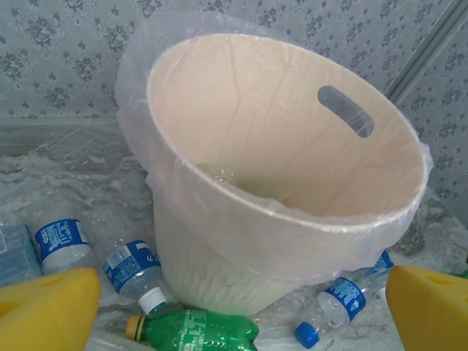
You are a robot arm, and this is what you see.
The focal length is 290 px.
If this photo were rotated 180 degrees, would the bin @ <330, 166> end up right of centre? no
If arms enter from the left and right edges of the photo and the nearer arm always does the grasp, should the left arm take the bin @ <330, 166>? no
